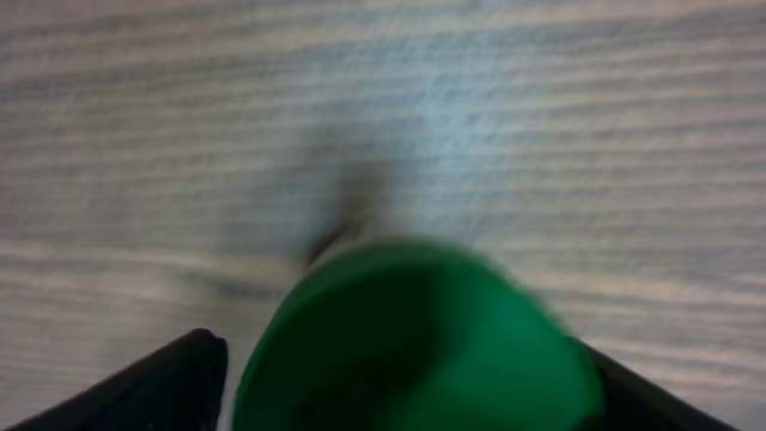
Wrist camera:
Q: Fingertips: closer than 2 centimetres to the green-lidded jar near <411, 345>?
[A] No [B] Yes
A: [A] No
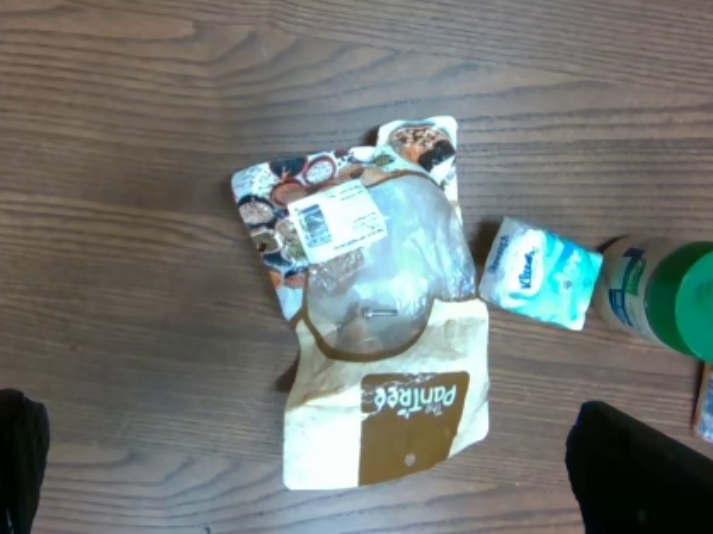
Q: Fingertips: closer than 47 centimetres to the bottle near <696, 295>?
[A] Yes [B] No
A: [A] Yes
